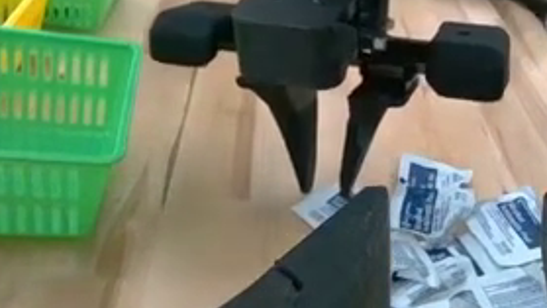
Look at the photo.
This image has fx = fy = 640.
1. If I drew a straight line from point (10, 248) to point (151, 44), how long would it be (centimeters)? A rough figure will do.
Around 12cm, point to point.
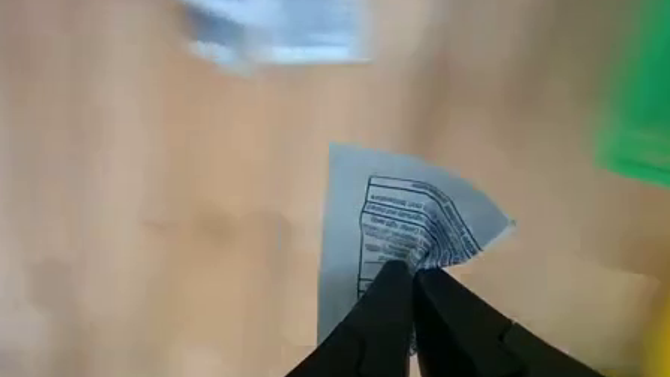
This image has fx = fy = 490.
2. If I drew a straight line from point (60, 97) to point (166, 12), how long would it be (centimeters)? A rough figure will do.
Around 9cm, point to point.
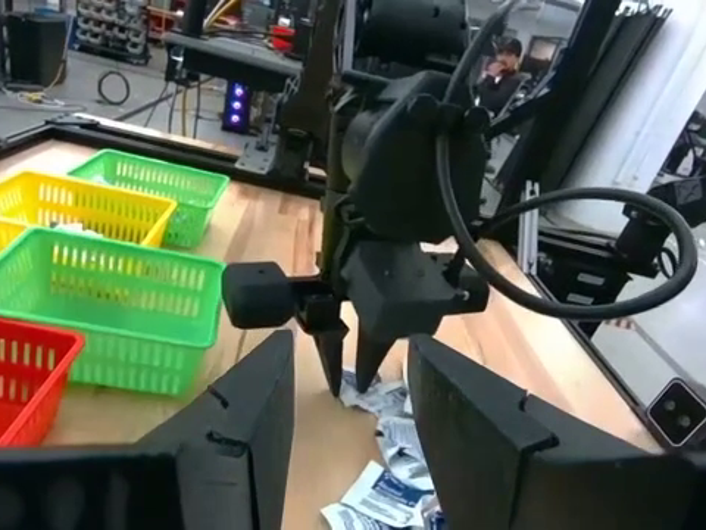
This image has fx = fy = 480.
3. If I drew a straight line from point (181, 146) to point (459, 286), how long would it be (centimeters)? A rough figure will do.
Around 63cm, point to point.
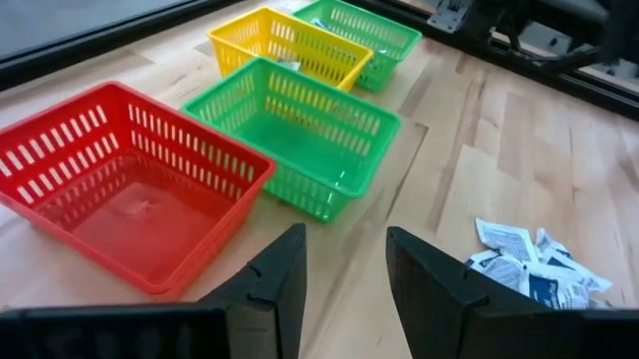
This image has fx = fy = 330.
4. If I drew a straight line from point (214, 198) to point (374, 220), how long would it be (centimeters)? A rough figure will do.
Around 17cm, point to point.
